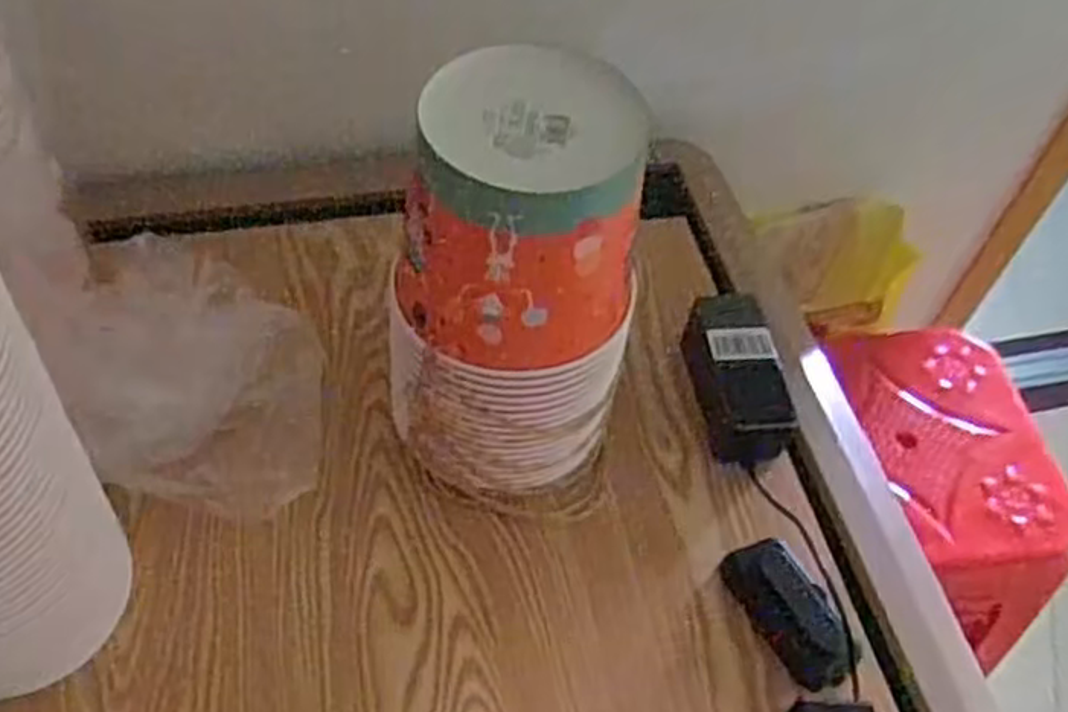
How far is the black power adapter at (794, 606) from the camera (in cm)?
68.1
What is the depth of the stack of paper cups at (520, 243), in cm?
65.8
